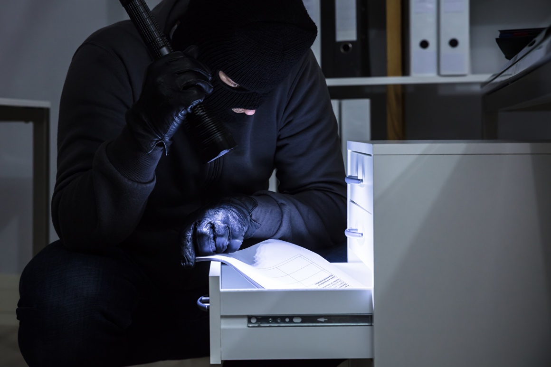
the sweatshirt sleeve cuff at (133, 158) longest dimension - 0.09 meters.
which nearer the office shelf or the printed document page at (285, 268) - The printed document page.
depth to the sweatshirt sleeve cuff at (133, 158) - 1.39 meters.
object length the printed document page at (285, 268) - 0.26 meters.
